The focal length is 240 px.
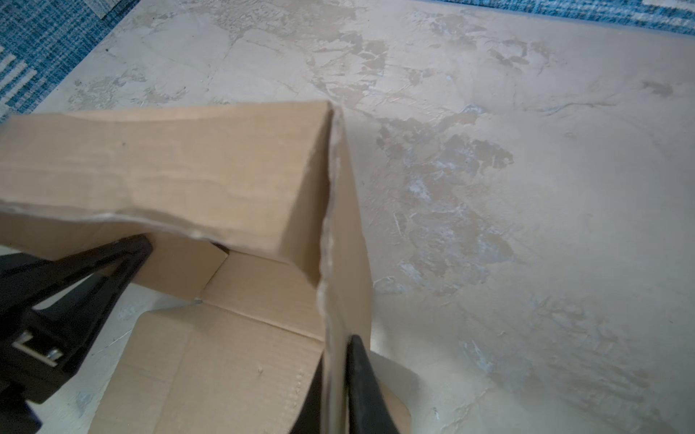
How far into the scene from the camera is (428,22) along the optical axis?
0.996ft

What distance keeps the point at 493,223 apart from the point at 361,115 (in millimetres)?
165

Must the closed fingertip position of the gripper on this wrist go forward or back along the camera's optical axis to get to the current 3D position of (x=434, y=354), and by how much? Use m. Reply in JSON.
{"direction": "forward", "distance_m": 0.088}

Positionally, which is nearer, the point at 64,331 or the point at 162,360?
the point at 64,331

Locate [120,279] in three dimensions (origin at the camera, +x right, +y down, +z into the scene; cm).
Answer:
(-14.6, 4.0, 16.0)

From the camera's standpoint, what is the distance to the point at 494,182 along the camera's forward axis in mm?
220

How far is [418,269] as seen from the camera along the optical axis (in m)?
0.205

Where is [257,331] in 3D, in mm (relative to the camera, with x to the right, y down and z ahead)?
(-71, 92, 203)

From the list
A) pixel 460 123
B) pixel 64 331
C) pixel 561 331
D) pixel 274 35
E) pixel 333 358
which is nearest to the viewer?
pixel 333 358

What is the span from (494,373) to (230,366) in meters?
0.199

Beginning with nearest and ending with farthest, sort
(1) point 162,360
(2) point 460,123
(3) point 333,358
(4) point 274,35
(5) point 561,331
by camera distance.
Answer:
(3) point 333,358, (5) point 561,331, (1) point 162,360, (2) point 460,123, (4) point 274,35

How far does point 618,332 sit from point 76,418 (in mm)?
428

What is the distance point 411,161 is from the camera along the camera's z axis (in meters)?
0.240

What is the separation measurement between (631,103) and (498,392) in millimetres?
271

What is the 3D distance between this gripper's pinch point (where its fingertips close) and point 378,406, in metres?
0.034

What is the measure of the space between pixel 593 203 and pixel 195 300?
34.8cm

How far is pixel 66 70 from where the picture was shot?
44.4 cm

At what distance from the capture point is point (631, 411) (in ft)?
0.511

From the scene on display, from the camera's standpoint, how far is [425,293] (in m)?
0.197

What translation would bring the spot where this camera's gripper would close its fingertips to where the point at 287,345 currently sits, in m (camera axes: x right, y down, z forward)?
(-0.044, 0.048, 0.101)

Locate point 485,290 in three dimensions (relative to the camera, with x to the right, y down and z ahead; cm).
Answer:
(11.1, 5.6, 19.1)

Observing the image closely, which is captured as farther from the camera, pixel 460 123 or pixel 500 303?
pixel 460 123

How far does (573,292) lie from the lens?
18.2 centimetres

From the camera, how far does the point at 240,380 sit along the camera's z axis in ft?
0.630

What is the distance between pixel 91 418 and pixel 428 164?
35.9 centimetres

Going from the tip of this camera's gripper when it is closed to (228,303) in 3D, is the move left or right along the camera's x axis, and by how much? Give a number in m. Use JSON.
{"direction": "left", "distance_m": 0.100}

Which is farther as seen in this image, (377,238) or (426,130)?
(426,130)
